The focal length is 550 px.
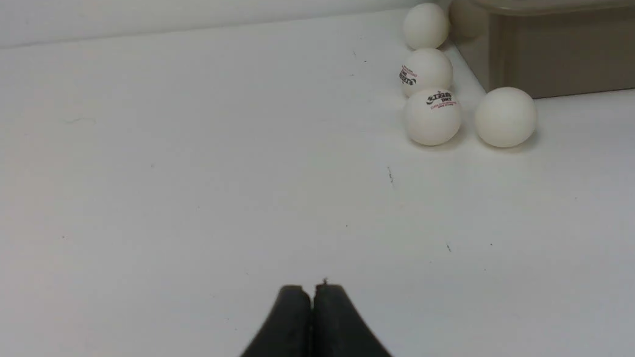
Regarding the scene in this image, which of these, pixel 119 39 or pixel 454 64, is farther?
pixel 119 39

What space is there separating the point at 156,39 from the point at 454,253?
1.231ft

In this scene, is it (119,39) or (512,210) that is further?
(119,39)

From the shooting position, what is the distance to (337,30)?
0.54 meters

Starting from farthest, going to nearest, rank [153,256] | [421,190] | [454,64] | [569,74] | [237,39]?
[237,39], [454,64], [569,74], [421,190], [153,256]

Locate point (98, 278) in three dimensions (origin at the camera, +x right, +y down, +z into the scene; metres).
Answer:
(-0.125, 0.057, 0.309)

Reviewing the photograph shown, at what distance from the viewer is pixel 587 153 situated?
0.38 m

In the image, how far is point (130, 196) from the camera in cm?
36.4

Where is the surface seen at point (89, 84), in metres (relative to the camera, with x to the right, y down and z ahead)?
(-0.201, -0.083, 0.483)

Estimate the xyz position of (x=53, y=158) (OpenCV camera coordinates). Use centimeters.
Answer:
(-19.4, -1.5, 39.9)

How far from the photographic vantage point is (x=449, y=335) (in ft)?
0.91

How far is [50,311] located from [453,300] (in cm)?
21.5

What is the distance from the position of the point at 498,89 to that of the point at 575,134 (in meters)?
0.07

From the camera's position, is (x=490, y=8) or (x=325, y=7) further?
(x=325, y=7)

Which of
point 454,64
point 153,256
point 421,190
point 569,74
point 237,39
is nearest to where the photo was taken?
point 153,256

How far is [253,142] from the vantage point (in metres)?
0.41

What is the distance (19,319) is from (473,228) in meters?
0.26

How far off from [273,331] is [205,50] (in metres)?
0.46

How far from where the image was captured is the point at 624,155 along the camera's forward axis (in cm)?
38.1

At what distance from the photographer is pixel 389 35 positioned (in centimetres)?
53.1

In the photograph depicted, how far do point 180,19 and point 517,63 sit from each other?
1.127 ft

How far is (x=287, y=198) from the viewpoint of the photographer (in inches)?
14.07

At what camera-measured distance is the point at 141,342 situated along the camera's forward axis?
0.28m
